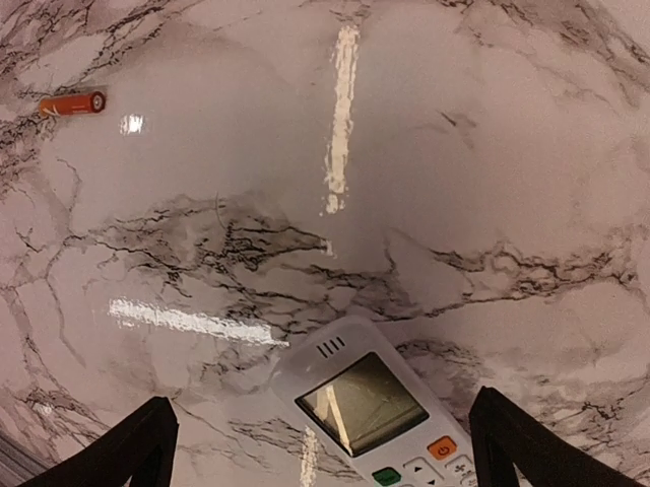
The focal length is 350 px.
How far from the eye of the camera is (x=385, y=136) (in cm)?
12.0

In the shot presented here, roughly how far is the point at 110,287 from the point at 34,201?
0.238 feet

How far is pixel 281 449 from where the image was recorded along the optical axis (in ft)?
0.488

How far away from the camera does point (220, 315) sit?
0.141 meters

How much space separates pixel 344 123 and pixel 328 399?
0.100m

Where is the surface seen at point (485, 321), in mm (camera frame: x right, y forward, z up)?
(67, 125, -32)

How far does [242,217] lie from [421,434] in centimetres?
10.8

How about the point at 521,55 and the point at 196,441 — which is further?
the point at 196,441

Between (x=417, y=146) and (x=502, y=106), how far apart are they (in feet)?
0.123

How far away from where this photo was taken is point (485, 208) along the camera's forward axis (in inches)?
4.68

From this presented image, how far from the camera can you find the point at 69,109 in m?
0.128

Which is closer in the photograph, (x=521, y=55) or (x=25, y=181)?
(x=521, y=55)

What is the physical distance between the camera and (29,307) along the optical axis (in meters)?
0.163

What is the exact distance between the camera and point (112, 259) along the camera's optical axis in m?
0.145

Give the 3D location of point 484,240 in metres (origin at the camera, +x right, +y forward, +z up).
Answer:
(0.063, 0.121, 0.000)

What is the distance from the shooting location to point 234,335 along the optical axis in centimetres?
14.1

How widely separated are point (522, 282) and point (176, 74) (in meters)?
0.164

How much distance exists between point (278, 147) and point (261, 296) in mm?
58

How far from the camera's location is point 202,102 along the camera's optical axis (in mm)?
128

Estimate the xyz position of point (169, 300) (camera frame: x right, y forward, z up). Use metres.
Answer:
(-0.065, 0.144, -0.026)

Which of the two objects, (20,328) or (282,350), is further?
(20,328)

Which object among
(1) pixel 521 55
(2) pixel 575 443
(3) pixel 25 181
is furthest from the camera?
(3) pixel 25 181

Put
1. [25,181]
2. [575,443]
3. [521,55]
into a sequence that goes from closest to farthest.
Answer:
[521,55] < [575,443] < [25,181]
